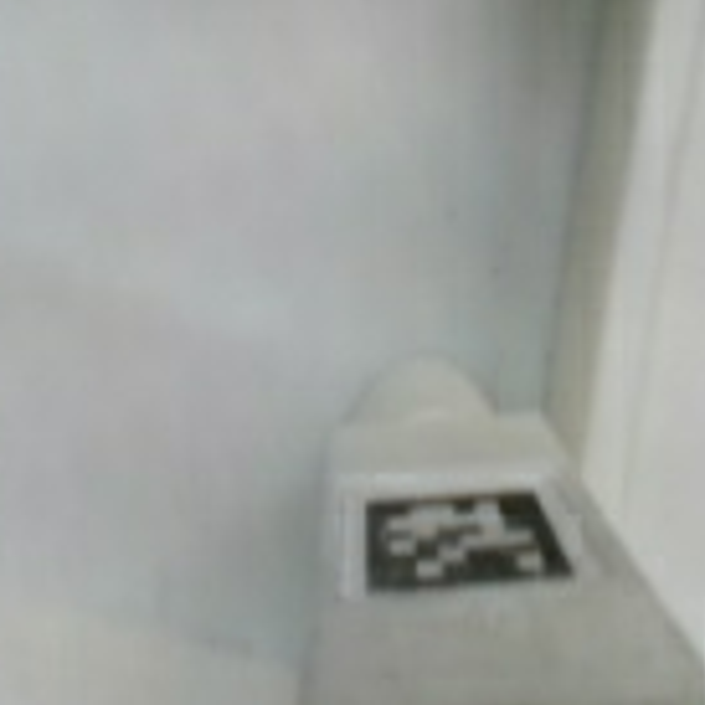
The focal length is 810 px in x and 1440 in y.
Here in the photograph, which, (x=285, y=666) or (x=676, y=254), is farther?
(x=285, y=666)

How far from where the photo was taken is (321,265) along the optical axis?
0.140 meters

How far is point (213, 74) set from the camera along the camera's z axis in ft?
0.448

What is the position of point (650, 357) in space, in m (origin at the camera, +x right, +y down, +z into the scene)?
(0.043, 0.000, 0.115)

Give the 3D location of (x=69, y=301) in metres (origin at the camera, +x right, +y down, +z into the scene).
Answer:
(-0.047, -0.005, 0.141)

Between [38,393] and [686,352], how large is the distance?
0.105m

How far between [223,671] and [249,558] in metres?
0.012

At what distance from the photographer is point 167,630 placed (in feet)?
0.480

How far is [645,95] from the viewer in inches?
4.37

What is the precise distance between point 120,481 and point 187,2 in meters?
0.047

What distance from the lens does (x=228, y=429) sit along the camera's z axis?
0.468 ft

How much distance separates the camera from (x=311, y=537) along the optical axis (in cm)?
14.4

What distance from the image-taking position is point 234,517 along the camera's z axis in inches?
5.67

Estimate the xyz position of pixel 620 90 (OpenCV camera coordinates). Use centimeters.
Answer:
(4.0, -2.2, 12.0)

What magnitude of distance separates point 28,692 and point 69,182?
0.046m

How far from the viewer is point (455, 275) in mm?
139

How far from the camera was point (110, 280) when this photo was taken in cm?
14.0

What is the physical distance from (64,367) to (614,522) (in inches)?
3.59

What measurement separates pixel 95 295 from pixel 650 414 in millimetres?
90

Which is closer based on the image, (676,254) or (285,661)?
(676,254)
